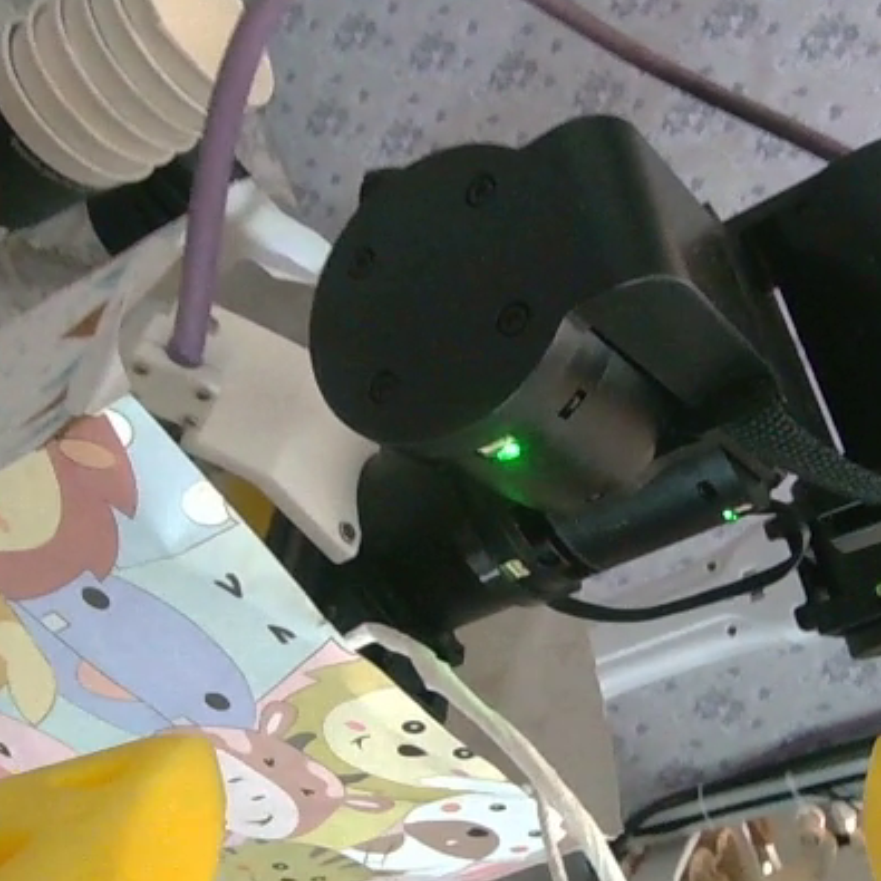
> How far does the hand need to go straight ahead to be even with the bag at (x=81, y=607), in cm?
8.1
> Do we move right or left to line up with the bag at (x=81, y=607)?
left
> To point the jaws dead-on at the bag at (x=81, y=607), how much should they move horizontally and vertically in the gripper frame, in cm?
left by 9.6 / down by 3.6
